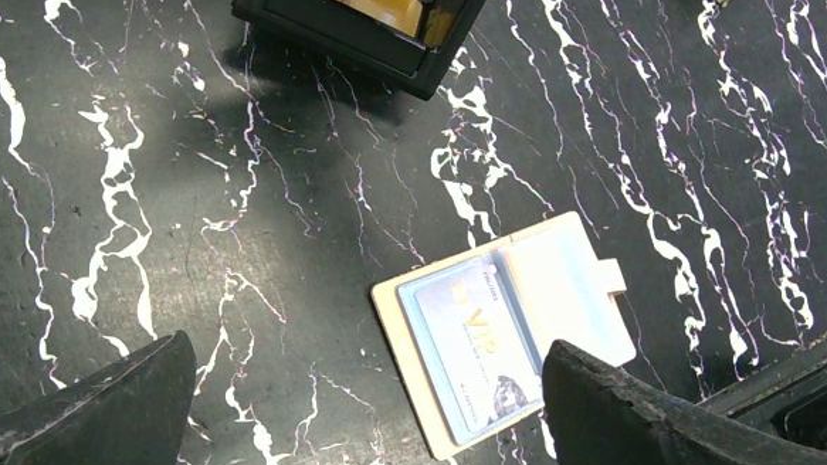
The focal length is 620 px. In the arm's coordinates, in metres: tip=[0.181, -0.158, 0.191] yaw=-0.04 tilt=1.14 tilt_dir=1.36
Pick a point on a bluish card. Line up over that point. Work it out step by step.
Bluish card: at (471, 348)
Going straight down, the gripper lands at: (242, 384)
Gap right in the image ~ 0.128 m
Gap up in the image ~ 0.023 m
Image right, in the arm's axes = (cos(yaw), sin(yaw)) = (cos(-0.04), sin(-0.04)) = (0.999, -0.040)
Image up, in the arm's axes = (-sin(yaw), cos(yaw)) = (0.040, 0.999)
Move = gap right * image right + gap up * image up = 0.128 * (0.999, -0.040) + 0.023 * (0.040, 0.999) = (0.129, 0.018) m
Goal = tip + move = (0.181, -0.158) + (0.129, 0.018) = (0.310, -0.140) m
Length of the move = sqrt(0.129**2 + 0.018**2) = 0.130 m
Already lined up (within 0.02 m)? 0.130 >= 0.02, so no
